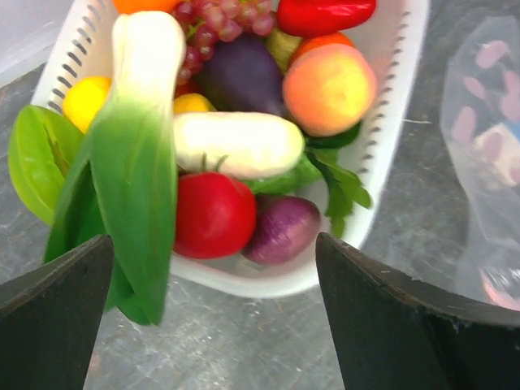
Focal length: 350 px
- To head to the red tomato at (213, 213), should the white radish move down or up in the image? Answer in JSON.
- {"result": "down"}
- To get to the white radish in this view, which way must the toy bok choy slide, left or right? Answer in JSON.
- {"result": "right"}
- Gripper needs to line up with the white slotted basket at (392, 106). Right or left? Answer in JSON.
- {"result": "right"}
